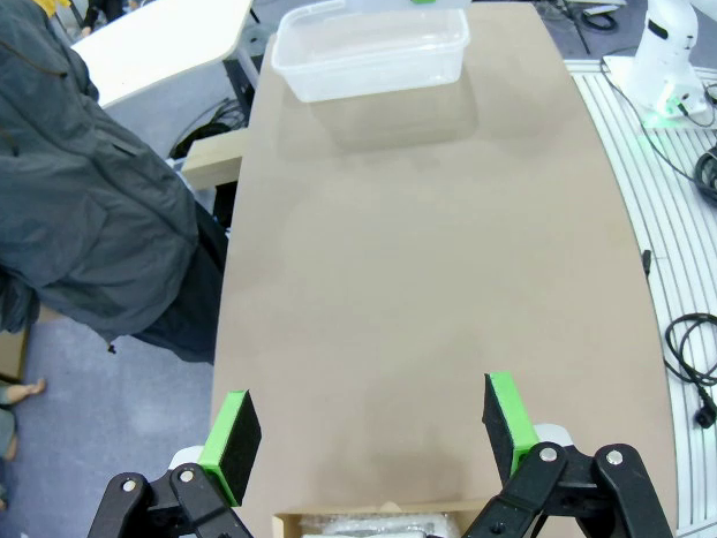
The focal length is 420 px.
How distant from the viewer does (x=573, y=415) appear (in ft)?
1.411

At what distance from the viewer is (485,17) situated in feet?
2.424

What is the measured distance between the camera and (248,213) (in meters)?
0.642

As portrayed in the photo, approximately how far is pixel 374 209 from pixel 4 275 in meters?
0.582

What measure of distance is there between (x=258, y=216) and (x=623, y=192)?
654 millimetres

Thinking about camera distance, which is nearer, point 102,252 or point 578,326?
point 578,326

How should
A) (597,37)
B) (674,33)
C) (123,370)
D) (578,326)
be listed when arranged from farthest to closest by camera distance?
(597,37)
(123,370)
(674,33)
(578,326)

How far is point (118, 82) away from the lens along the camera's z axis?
37.67 inches

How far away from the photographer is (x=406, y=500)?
0.432 m

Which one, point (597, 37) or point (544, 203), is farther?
point (597, 37)

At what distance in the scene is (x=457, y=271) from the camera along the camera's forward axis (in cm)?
53.5

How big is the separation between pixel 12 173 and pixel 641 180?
1036 mm

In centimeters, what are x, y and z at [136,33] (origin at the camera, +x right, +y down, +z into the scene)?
(-72.6, -76.9, 108.0)

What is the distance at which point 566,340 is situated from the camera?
46.8 cm

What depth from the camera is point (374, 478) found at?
1.474ft

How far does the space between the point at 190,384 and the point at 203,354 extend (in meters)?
0.767

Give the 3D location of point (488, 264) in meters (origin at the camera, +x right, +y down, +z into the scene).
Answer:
(0.170, -0.006, 0.531)

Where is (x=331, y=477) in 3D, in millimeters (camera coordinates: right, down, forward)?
(-33, 250, 459)

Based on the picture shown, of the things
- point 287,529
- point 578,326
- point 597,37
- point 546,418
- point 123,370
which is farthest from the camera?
point 597,37

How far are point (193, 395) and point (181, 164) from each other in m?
1.056

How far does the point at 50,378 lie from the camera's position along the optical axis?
1708 millimetres

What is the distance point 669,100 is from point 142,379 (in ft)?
6.675

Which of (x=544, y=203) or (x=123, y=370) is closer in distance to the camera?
(x=544, y=203)
